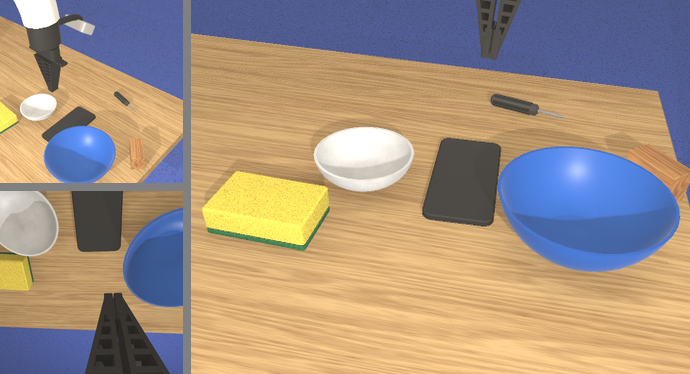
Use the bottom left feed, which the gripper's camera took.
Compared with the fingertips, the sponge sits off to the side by 179 mm left.
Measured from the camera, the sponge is 304 mm away.
